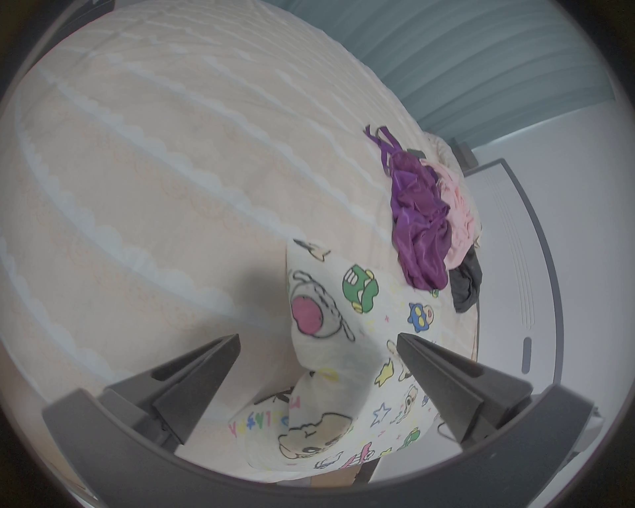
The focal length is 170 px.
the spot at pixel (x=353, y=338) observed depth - 97 mm
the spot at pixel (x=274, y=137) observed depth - 159 mm
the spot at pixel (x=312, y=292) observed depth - 112 mm
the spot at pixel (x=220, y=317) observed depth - 103 mm
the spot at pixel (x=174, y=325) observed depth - 84 mm
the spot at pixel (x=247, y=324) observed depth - 113 mm
